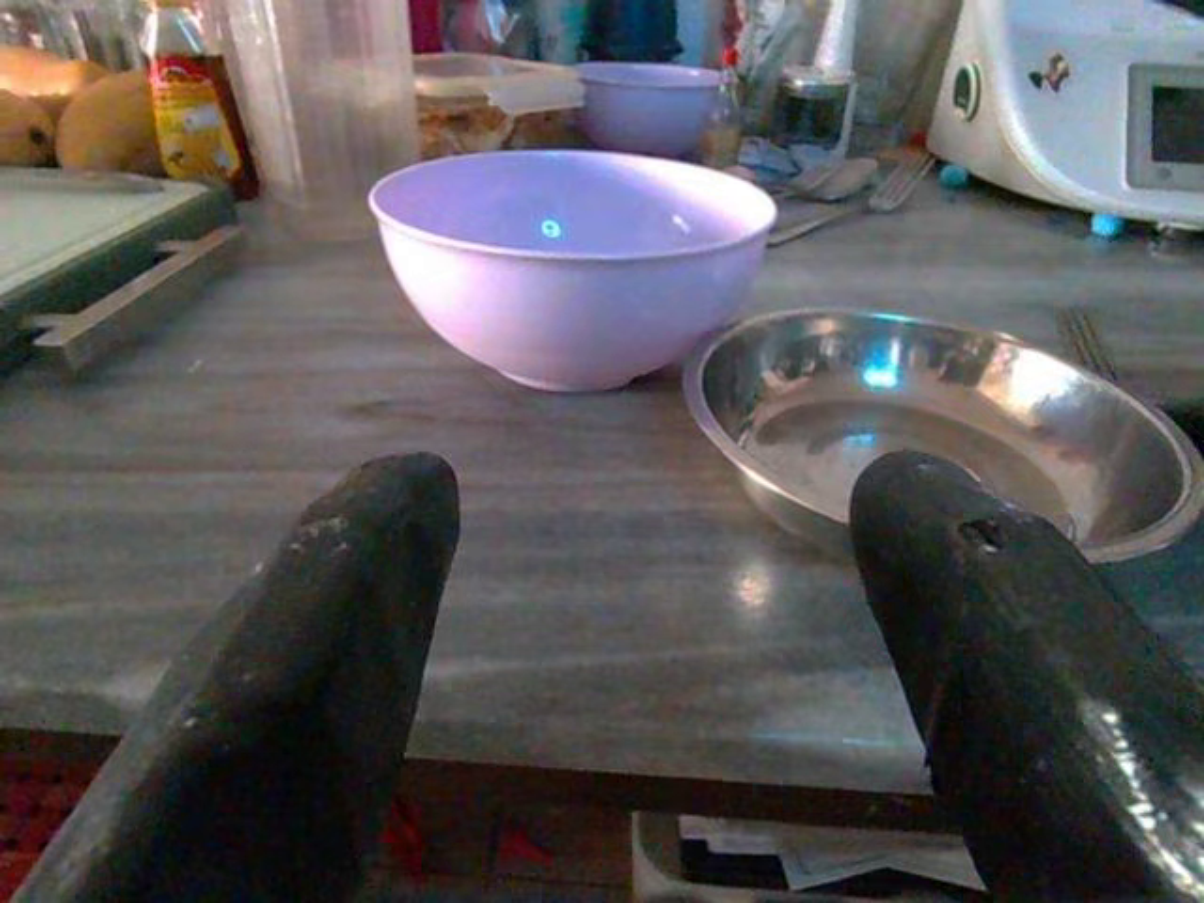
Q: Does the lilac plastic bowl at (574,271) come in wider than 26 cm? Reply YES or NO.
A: NO
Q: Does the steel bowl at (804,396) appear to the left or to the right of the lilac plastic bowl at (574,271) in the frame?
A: right
